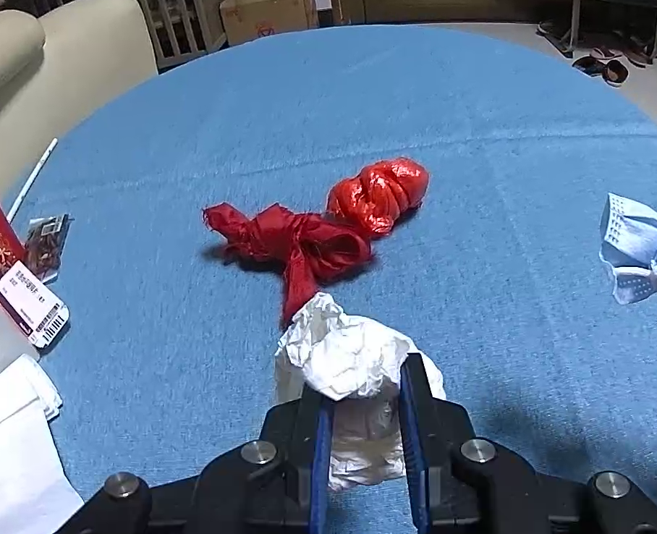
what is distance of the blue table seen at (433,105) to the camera 18.8 in or so.
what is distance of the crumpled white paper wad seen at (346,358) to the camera 4.1 in or so.
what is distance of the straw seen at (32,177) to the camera 20.7 in or so.
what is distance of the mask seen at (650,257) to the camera 5.4 in or so.
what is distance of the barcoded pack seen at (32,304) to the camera 13.1 in or so.
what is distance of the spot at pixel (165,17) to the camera 70.9 in or so.
